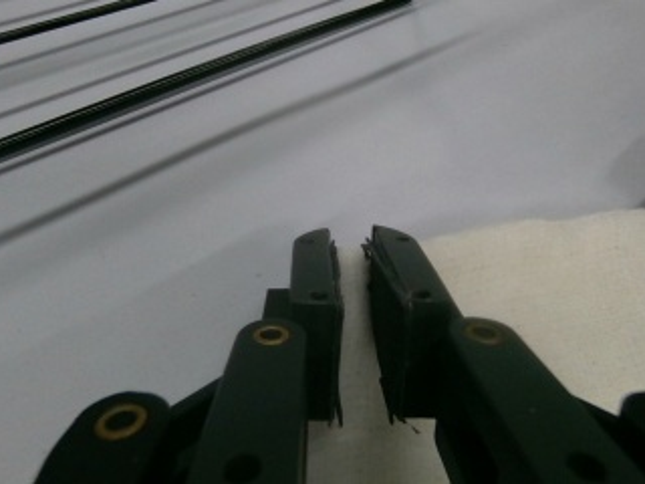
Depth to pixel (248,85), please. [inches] 5.7
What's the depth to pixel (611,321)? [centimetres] 10.3
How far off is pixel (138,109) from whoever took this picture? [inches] 5.2
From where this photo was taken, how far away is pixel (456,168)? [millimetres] 145
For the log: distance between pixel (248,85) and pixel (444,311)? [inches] 4.2
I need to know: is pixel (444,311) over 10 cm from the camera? No
